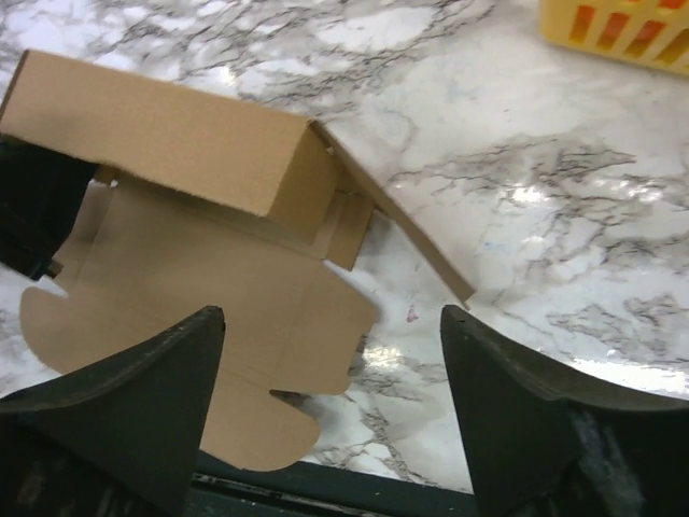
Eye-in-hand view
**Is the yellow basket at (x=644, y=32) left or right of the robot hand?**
Right for the yellow basket at (x=644, y=32).

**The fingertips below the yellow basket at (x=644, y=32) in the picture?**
Yes.

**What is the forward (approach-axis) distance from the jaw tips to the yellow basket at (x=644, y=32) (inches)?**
Roughly 4.9 inches.

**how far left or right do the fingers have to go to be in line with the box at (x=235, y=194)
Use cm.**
Something like 4.4 centimeters to the left.

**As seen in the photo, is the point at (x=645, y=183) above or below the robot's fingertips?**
In the photo, the point at (x=645, y=183) is above the robot's fingertips.

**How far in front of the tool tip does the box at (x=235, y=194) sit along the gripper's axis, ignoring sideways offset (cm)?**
Close to 6.4 centimeters.

